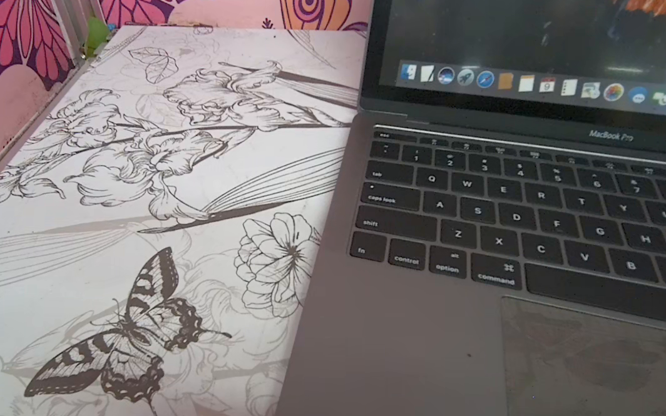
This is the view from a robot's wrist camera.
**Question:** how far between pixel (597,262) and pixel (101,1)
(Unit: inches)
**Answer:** ~18.6 in

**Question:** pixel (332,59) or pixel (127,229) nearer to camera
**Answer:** Pixel (127,229)

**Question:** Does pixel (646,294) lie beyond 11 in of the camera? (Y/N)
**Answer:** N

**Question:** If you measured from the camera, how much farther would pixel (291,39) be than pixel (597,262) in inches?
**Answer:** ~6.4 in

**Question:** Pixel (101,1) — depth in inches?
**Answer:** ~16.4 in

